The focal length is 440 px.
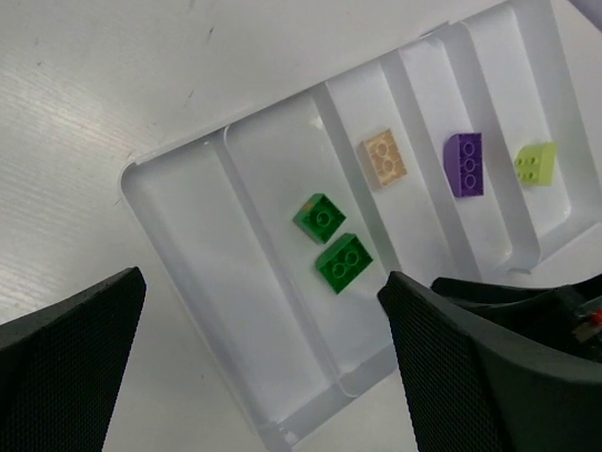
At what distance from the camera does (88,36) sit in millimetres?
320

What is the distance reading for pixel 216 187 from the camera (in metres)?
0.364

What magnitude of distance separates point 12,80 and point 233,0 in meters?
0.184

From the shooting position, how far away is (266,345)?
390 mm

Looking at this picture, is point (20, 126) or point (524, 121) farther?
point (524, 121)

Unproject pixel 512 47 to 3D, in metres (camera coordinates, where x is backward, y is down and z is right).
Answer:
(-0.483, -0.196, 0.232)

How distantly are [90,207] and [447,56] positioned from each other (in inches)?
14.56

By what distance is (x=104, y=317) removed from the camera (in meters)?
0.116

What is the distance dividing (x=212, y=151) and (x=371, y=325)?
227 millimetres

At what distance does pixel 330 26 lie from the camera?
39.8 centimetres

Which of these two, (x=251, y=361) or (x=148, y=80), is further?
(x=251, y=361)

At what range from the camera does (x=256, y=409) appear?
0.390 meters

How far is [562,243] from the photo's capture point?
487mm

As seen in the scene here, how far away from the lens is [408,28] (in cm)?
43.1

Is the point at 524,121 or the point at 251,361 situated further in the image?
the point at 524,121

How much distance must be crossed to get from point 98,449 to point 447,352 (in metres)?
0.094

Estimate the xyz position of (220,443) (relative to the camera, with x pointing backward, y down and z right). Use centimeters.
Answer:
(-38.3, 19.4, -7.2)
